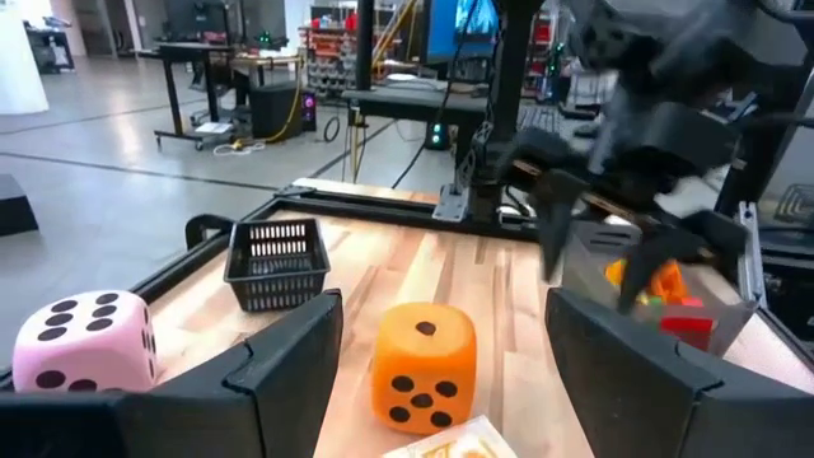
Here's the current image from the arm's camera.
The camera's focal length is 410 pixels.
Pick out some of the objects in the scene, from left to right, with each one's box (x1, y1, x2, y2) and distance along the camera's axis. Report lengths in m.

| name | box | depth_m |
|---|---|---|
| pink dice | [13, 291, 156, 392] | 0.307 |
| black desk | [139, 42, 231, 150] | 3.733 |
| black plastic basket | [224, 219, 329, 312] | 0.562 |
| black computer tower | [301, 92, 318, 132] | 4.936 |
| black desk | [342, 87, 487, 172] | 1.065 |
| orange dice | [371, 303, 477, 435] | 0.305 |
| red block | [660, 317, 715, 351] | 0.398 |

